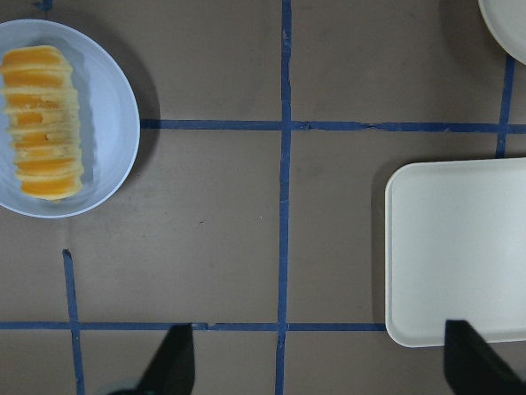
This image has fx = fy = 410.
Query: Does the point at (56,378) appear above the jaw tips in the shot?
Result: No.
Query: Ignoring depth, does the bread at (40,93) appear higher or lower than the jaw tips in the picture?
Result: Higher.
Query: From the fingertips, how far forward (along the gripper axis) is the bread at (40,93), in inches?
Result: 9.6 in.
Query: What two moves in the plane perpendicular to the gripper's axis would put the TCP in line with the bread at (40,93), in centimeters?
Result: Left 24.6 cm, up 11.5 cm.
